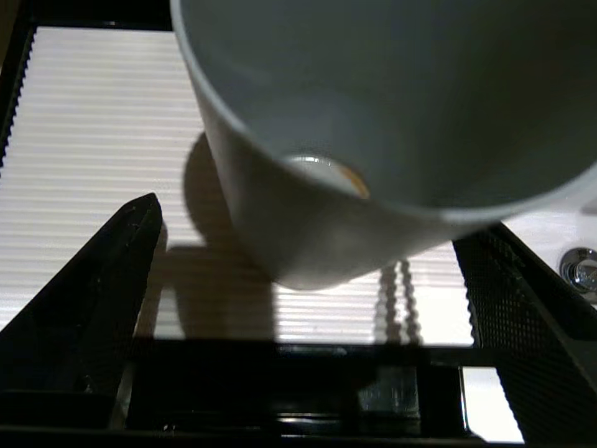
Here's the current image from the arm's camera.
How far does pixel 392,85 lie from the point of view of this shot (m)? approx. 0.127 m
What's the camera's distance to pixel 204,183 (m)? approx. 0.174 m
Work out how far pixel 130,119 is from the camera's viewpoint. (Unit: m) approx. 0.180 m
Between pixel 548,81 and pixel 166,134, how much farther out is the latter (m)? approx. 0.093 m
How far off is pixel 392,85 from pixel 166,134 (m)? approx. 0.103 m
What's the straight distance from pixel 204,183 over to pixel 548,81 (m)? approx. 0.127 m
